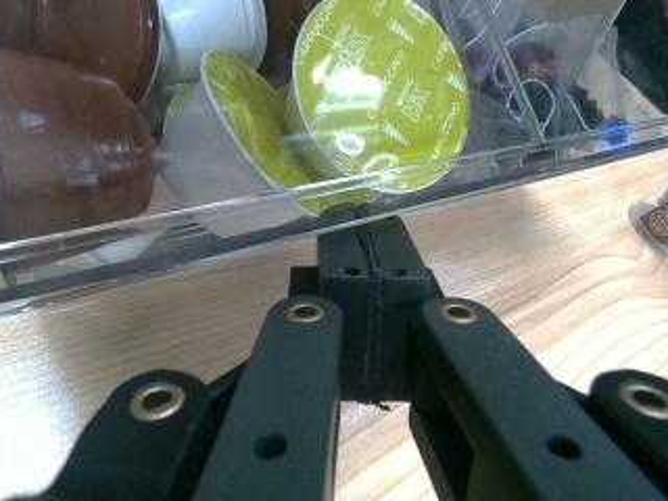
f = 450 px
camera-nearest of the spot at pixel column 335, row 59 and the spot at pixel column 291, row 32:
spot at pixel column 335, row 59
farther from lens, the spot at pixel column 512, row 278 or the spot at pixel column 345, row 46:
spot at pixel column 512, row 278
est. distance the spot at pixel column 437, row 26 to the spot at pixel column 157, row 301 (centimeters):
12.6
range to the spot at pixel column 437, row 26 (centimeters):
12.4
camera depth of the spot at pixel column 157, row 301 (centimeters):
15.9
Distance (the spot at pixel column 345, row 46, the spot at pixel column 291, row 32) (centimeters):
4.0
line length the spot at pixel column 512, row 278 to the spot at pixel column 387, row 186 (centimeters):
13.7
